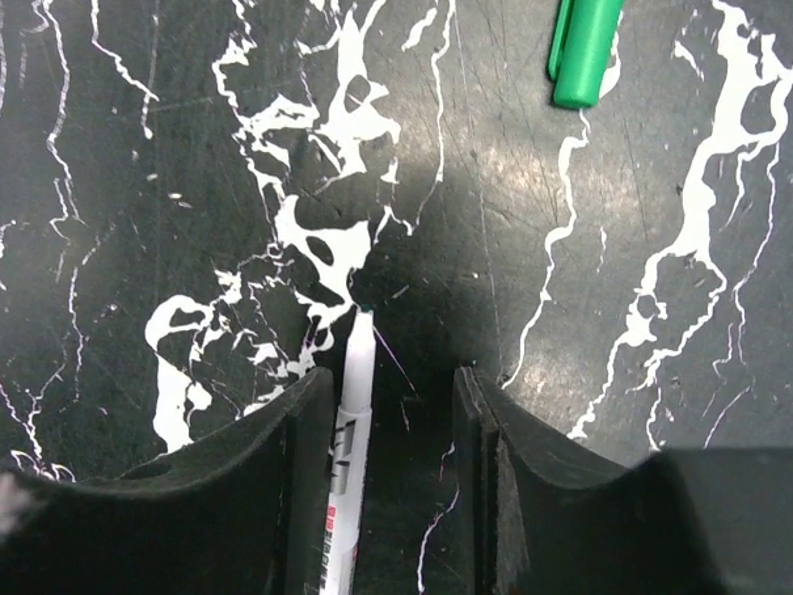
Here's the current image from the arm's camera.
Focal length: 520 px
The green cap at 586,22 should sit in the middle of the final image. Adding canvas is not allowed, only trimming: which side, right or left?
left

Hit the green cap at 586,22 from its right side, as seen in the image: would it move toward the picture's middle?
yes

